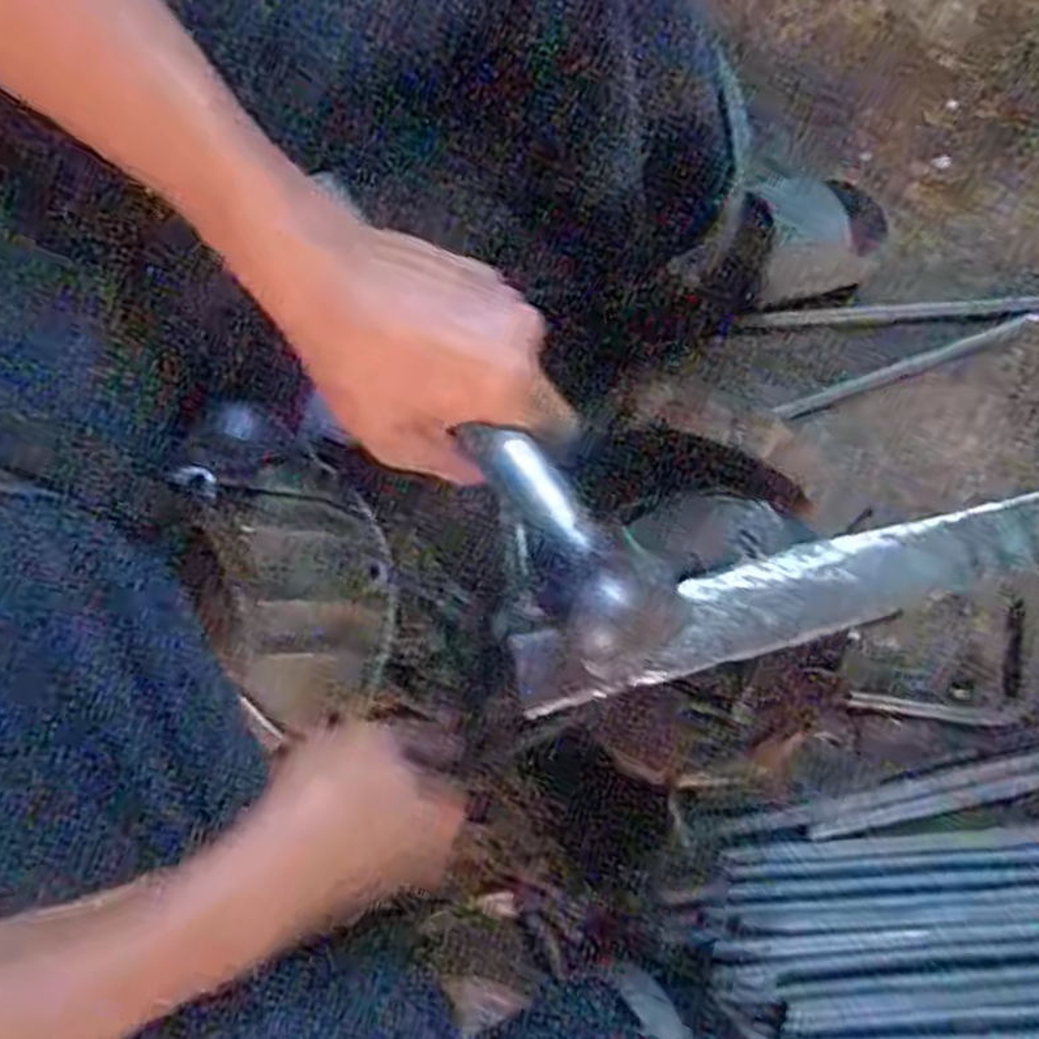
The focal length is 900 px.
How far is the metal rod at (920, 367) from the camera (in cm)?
81.2
